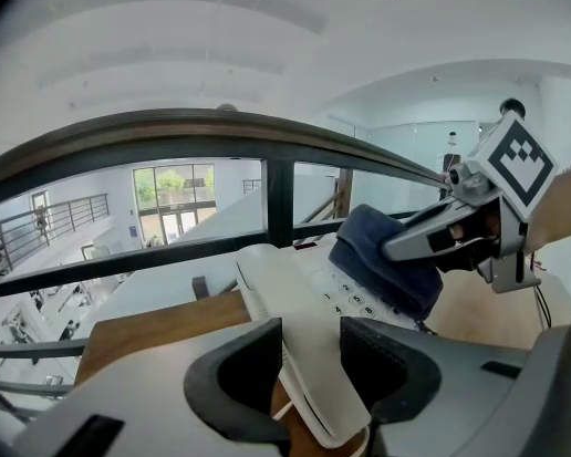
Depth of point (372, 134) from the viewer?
4.43 m.
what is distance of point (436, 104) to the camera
2.38 m.
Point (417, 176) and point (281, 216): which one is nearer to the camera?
Point (281, 216).
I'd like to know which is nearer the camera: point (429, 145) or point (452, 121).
Point (452, 121).
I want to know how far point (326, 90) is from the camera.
2.98 m.
